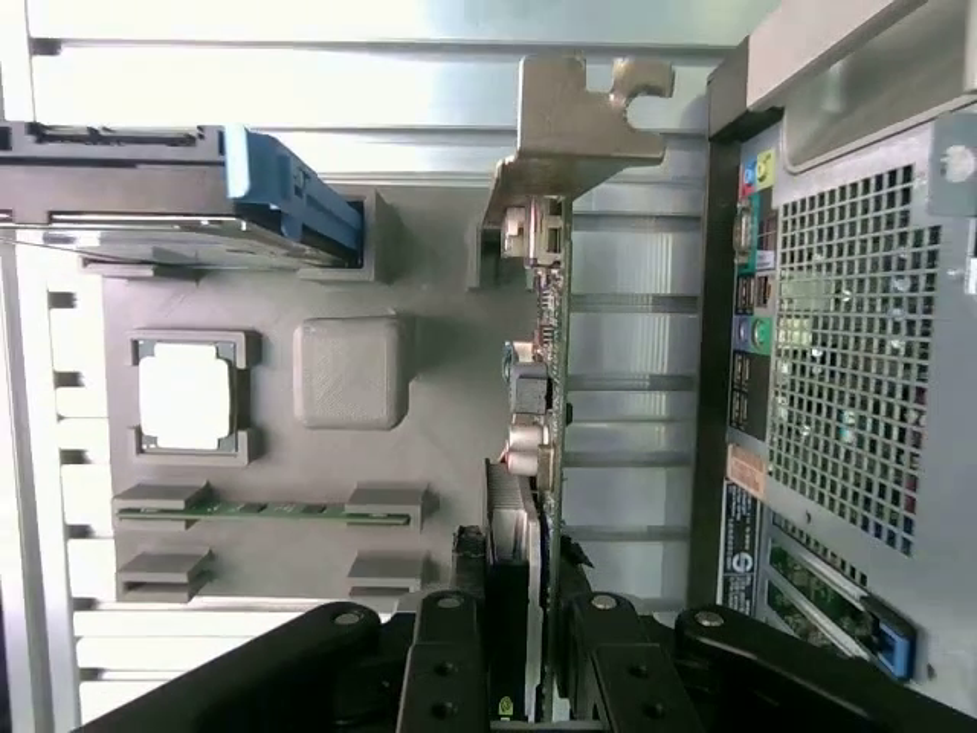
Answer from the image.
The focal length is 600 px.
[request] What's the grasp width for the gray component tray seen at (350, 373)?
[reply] 30 mm
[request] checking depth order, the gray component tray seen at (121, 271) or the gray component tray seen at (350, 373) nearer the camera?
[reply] the gray component tray seen at (350, 373)
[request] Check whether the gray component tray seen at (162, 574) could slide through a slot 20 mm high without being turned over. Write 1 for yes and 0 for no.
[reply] 0
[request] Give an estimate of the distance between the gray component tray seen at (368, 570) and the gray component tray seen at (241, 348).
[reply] 123 mm
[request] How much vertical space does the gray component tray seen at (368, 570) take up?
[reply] 29 mm
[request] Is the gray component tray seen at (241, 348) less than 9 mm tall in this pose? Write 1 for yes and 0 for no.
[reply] 0
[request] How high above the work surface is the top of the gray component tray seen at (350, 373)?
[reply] 148 mm
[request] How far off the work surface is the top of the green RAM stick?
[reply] 35 mm
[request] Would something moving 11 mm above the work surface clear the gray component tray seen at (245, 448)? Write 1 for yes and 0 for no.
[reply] 0
